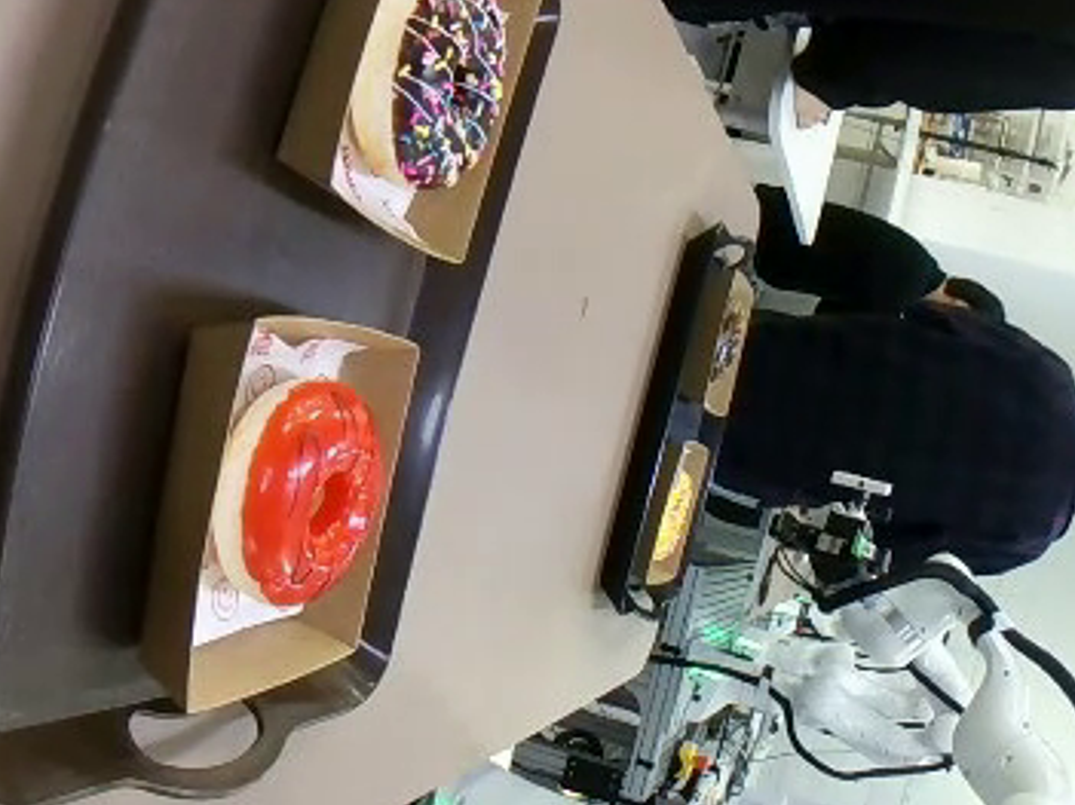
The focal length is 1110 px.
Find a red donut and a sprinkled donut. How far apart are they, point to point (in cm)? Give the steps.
Red donut: pixel (301, 482), depth ~ 40.4 cm
Sprinkled donut: pixel (430, 90), depth ~ 40.4 cm
Difference in the image plane ~ 16.3 cm
Depth difference = 40.4 - 40.4 = 0.0 cm
Straight-line distance = sqrt(difference in the image plane**2 + depth difference**2) = sqrt(16.3**2 + 0.0**2) = 16.3 cm
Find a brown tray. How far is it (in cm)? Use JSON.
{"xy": [185, 228], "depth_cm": 34.3}
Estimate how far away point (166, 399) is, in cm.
36.4
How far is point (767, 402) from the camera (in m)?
1.561
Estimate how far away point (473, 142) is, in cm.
45.6
